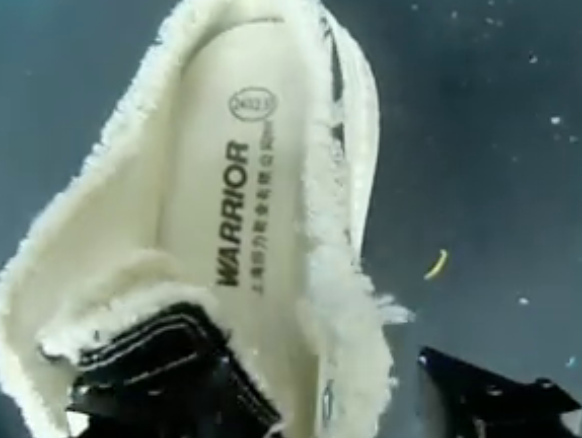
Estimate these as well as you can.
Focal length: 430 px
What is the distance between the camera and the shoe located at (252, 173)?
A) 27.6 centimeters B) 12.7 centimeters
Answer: B) 12.7 centimeters
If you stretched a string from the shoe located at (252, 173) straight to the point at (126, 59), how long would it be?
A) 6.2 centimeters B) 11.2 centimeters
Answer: B) 11.2 centimeters
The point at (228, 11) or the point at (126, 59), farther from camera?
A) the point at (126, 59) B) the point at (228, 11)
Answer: A) the point at (126, 59)
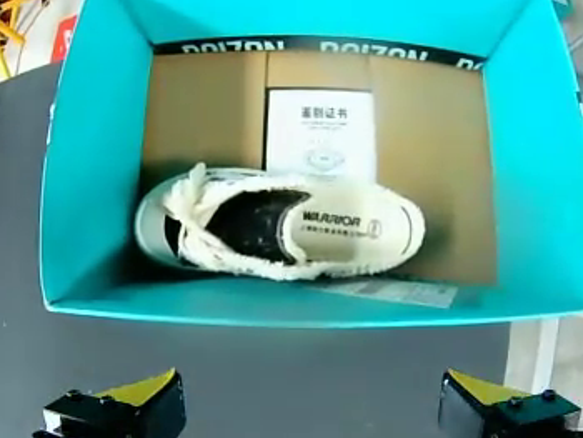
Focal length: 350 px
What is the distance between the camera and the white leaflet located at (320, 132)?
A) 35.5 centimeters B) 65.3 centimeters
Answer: A) 35.5 centimeters
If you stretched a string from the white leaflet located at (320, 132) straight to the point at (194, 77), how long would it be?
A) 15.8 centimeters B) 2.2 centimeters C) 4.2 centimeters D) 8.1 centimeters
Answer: A) 15.8 centimeters
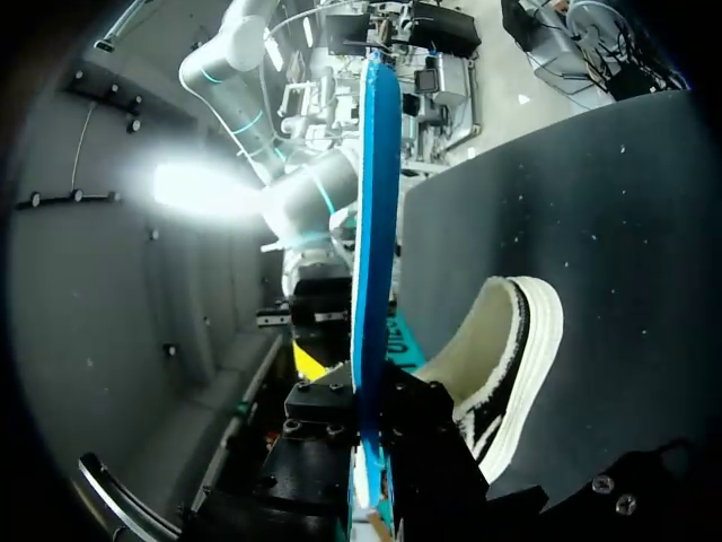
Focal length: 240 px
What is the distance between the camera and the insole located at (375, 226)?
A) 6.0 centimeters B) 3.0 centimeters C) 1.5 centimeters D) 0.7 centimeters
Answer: A) 6.0 centimeters
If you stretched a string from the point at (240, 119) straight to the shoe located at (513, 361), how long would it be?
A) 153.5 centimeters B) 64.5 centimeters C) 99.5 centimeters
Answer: B) 64.5 centimeters
